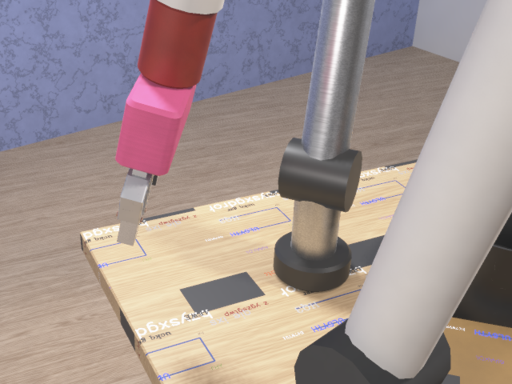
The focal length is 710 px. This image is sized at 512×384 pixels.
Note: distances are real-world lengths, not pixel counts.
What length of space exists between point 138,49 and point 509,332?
252.8cm

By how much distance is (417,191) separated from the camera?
0.410 m

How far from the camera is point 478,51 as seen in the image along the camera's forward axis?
1.168 feet

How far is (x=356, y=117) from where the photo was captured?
329.9cm

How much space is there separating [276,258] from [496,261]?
0.856 feet

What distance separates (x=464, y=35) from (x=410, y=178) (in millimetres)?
3823

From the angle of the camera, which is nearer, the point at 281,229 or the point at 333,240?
the point at 333,240

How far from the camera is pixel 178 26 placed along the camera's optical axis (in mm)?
561

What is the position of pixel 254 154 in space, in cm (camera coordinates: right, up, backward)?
(-0.5, 15.6, -291.7)

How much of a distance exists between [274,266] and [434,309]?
18.24 inches

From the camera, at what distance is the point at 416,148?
3.033 metres

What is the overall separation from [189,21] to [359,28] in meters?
0.270

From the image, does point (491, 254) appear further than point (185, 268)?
No

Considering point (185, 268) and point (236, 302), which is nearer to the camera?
point (236, 302)

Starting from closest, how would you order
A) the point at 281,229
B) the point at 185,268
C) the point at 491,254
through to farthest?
the point at 491,254 < the point at 185,268 < the point at 281,229

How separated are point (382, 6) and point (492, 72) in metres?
3.794

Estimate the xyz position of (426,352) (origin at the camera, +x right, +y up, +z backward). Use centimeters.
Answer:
(11.4, -10.7, -47.5)

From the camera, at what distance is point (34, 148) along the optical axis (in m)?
2.872

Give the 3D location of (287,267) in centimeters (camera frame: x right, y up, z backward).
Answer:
(3.8, -9.2, -86.6)

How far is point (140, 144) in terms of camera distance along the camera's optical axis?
577 millimetres

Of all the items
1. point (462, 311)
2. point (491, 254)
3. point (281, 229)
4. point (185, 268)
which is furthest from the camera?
point (281, 229)

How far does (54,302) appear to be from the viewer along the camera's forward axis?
2.030 meters

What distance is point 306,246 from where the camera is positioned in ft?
2.827
